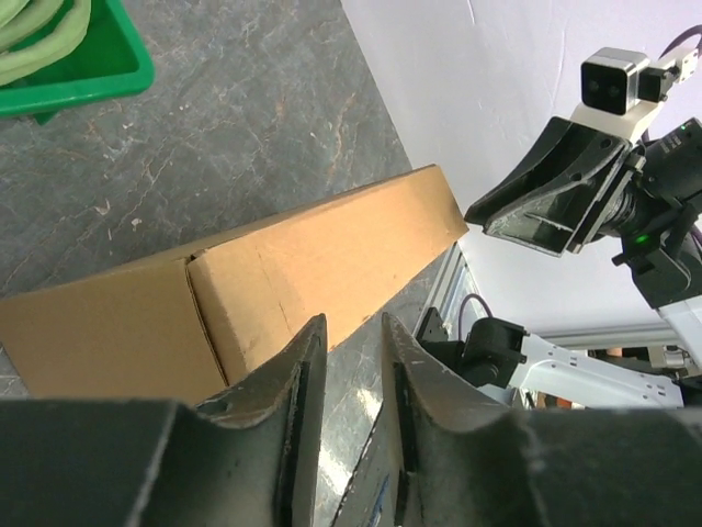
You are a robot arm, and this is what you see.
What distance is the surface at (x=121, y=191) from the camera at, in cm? 31.9 cm
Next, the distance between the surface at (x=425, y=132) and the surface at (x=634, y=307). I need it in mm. 525 mm
